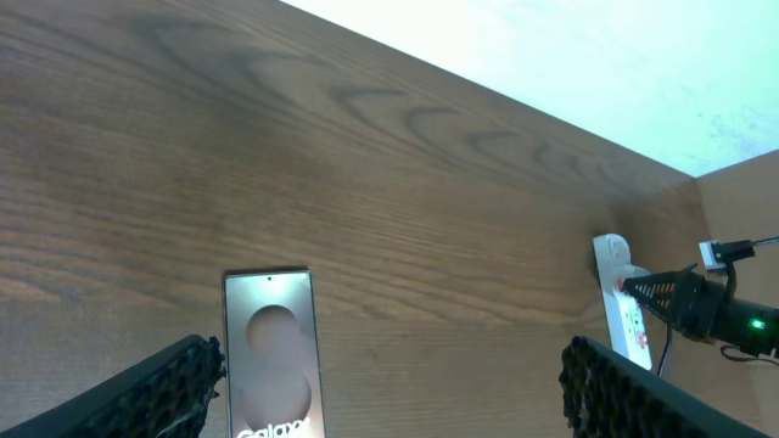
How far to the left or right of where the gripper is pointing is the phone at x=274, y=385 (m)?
0.099 left

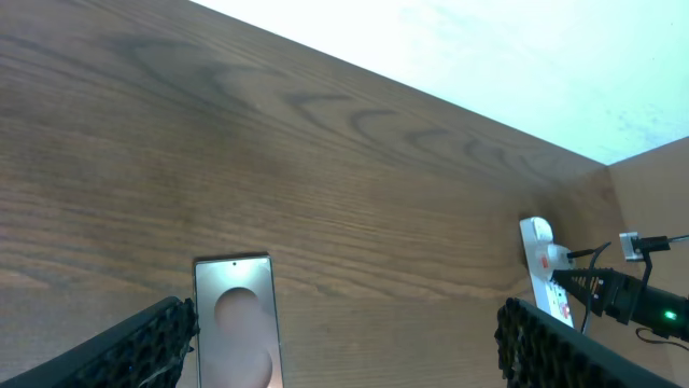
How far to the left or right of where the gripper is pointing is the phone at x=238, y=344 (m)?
0.104 left

